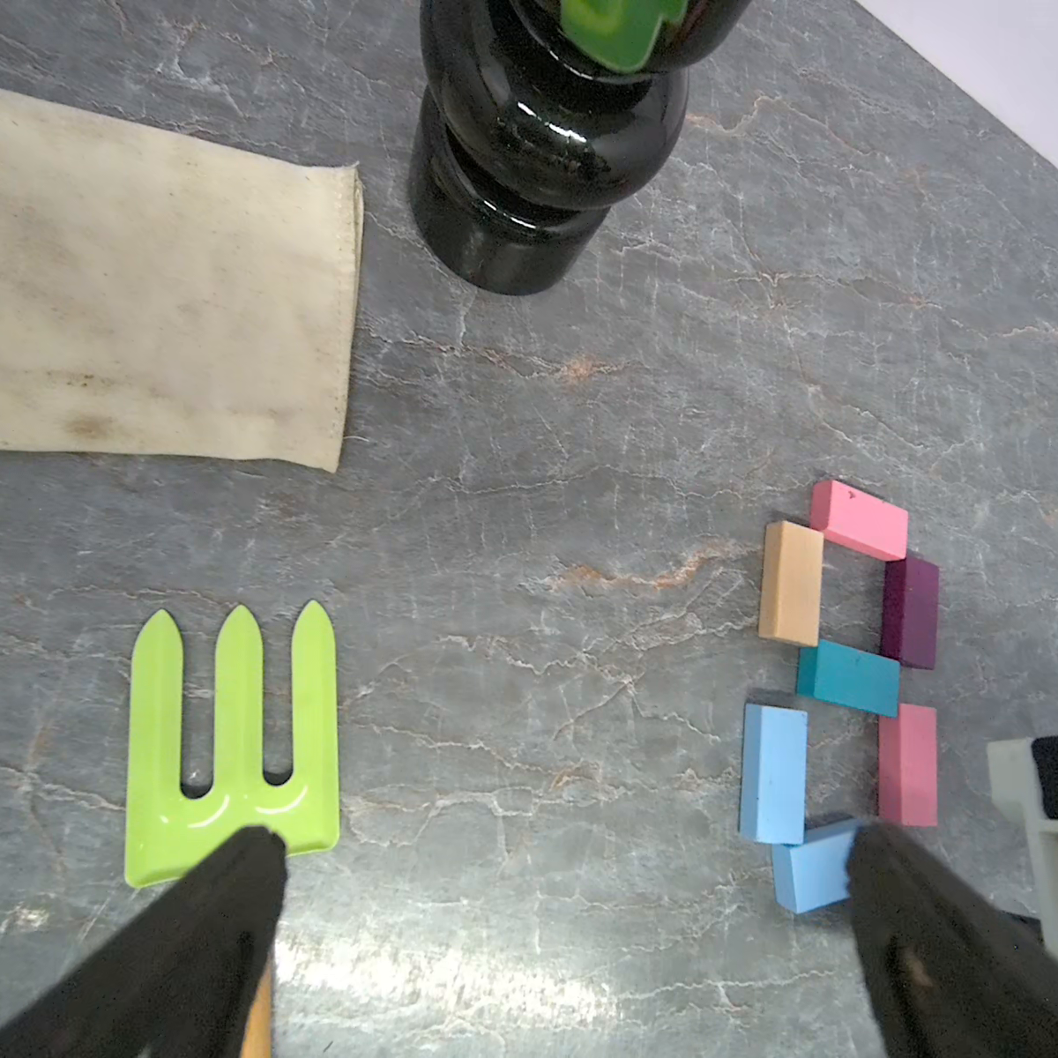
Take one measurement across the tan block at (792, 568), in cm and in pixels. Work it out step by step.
Actual size ≈ 6.0 cm
Endpoints: (788, 642), (795, 523)
Apparent size = √((795 - 788)² + (642 - 523)²) = 119 px
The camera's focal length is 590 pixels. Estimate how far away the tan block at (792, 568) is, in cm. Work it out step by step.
Depth = focal length · actual size / apparent size = 590 · 6.0 / 119 = 29.7 cm
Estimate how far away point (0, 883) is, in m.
0.196
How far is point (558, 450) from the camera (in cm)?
29.4
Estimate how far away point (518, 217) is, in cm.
25.0
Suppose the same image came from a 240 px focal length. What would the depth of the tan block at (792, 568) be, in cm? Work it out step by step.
Depth = focal length · actual size / apparent size = 240 · 6.0 / 119 = 12.1 cm
